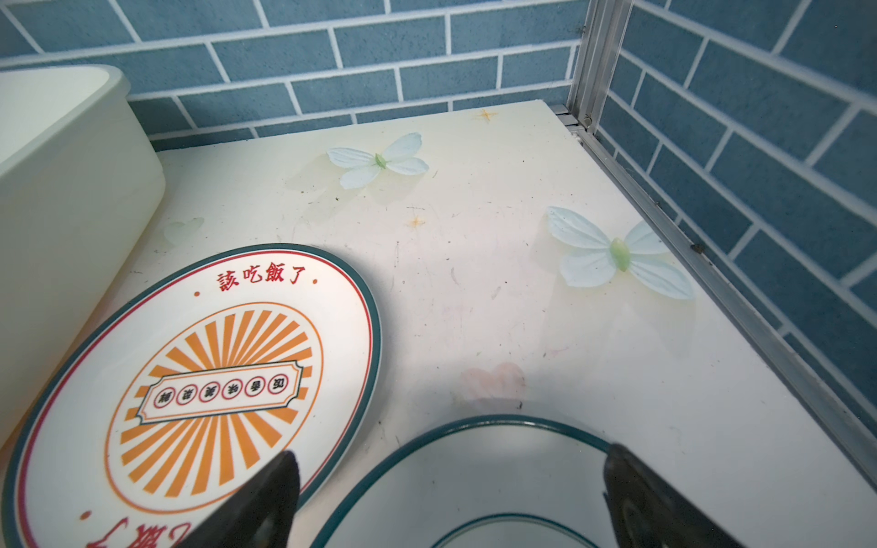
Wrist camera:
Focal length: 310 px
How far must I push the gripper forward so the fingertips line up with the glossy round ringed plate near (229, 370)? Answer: 0.084 meters
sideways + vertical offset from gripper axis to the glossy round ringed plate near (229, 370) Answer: left 0.128 meters and down 0.038 meters
